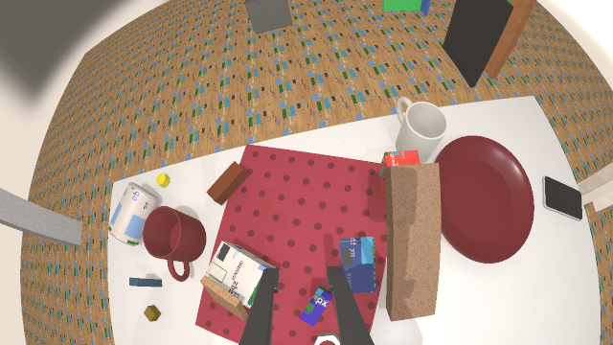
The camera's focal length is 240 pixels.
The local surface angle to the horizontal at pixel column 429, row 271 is 22°.
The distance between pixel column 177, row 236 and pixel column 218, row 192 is 126 millimetres.
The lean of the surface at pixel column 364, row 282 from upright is 90°.
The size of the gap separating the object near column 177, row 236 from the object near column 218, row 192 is 51 millimetres.
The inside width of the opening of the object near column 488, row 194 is 225 millimetres.
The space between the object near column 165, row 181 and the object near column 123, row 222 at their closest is 24 millimetres.
